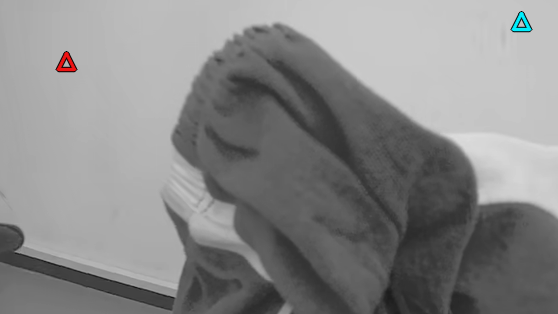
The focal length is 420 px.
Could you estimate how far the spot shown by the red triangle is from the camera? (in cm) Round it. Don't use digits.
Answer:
seventy-seven centimetres
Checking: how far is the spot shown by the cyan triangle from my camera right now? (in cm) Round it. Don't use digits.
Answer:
forty-eight centimetres
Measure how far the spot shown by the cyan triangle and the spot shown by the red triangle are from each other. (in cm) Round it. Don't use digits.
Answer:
sixty-nine centimetres
